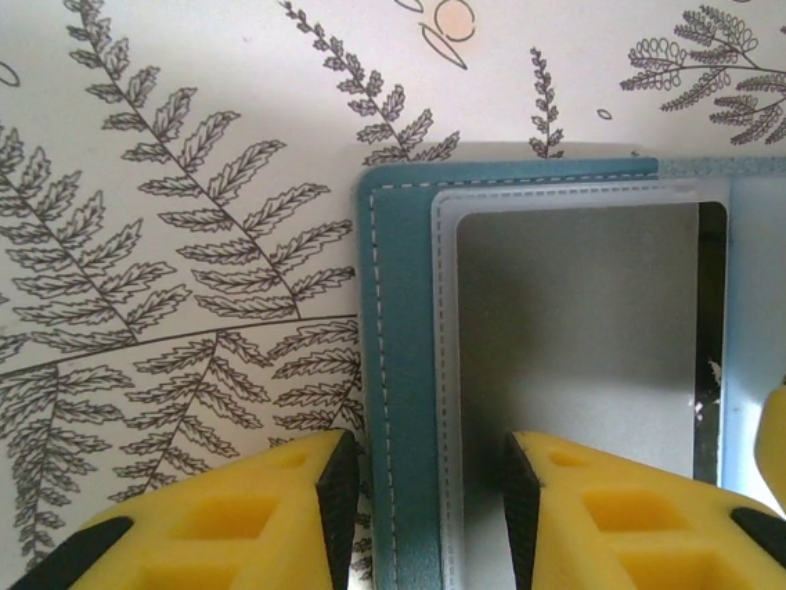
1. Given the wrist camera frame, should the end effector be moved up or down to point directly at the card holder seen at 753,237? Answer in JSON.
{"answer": "up"}
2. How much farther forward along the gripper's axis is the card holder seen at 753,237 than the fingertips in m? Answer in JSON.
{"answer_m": 0.032}
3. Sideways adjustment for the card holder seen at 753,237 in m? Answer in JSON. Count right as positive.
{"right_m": 0.067}
